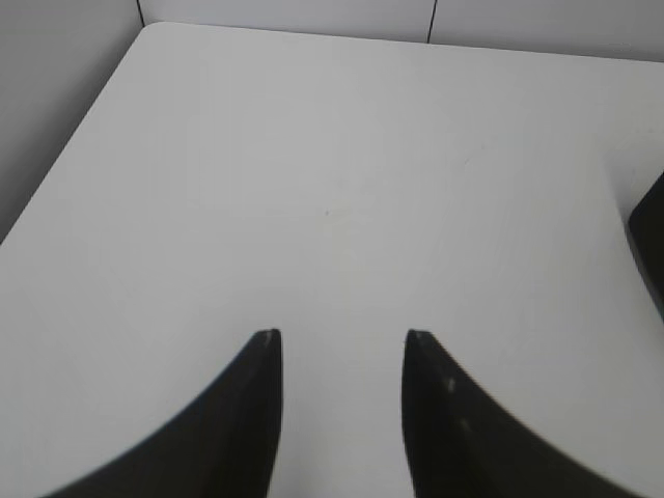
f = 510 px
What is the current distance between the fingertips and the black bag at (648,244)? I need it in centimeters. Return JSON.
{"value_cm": 37.3}
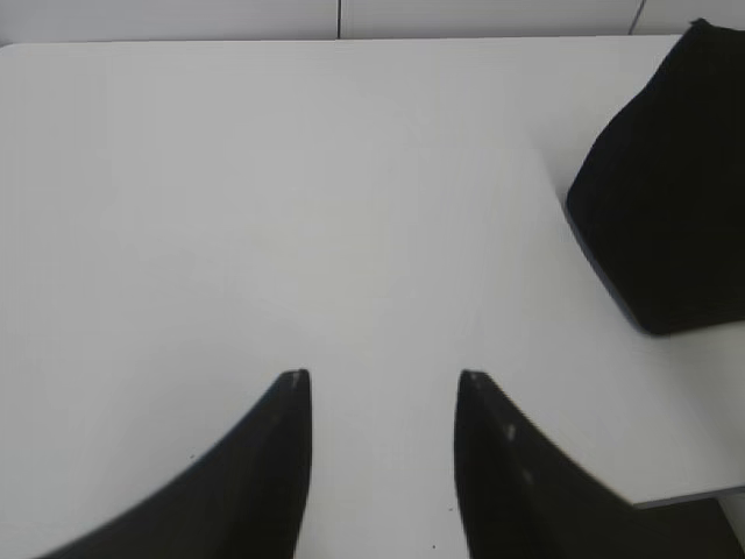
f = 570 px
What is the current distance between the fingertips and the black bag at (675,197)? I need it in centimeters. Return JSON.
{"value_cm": 32.3}
